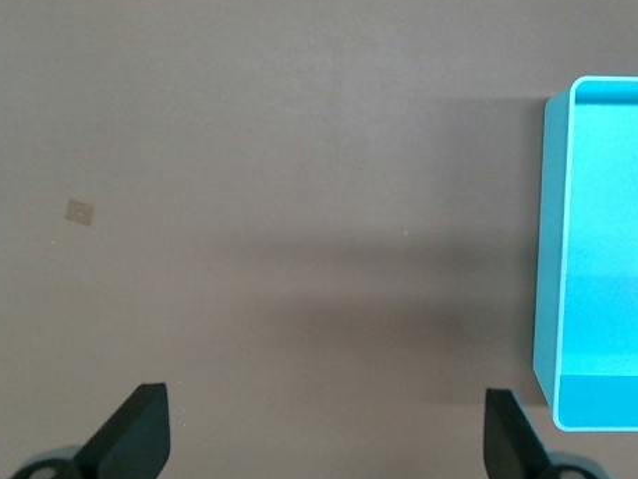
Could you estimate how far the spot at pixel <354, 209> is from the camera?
Estimated at 572 millimeters.

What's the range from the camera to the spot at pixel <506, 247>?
Around 561 millimeters.

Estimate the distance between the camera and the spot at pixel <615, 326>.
I'd say 561 millimeters.

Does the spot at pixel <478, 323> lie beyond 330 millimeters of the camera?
Yes

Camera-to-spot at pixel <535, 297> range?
I'd say 566 millimeters.

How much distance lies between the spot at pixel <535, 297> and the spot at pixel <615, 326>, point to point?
Just about 93 millimeters.

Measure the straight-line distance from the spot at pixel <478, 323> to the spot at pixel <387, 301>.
I get 101 millimeters.

